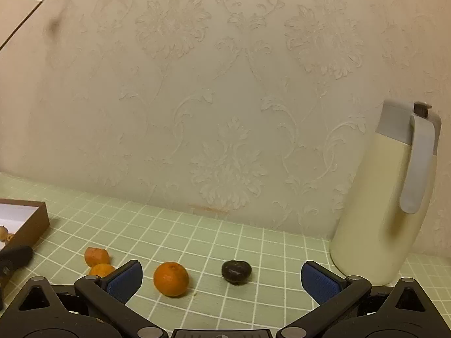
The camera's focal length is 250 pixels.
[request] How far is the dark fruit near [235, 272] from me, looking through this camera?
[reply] approx. 30.1 centimeters
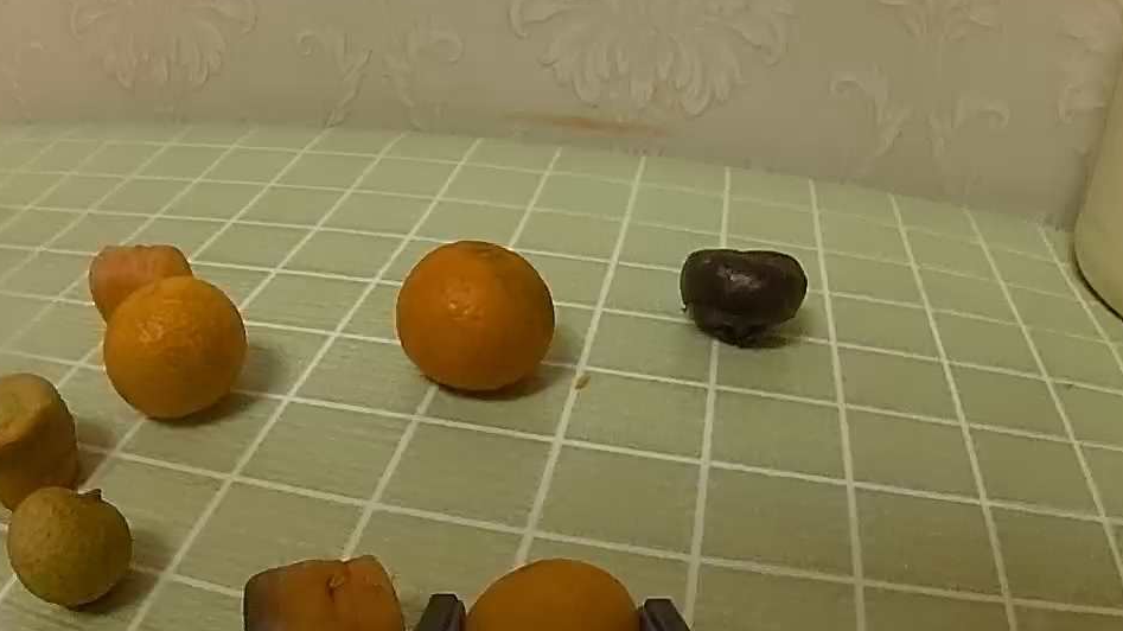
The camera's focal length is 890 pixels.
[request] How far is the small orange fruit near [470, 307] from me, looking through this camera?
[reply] approx. 22.9 centimeters
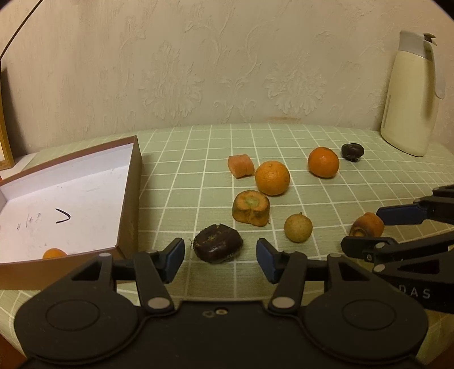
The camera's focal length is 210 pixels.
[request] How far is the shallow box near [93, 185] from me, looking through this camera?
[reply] approx. 26.9 centimeters
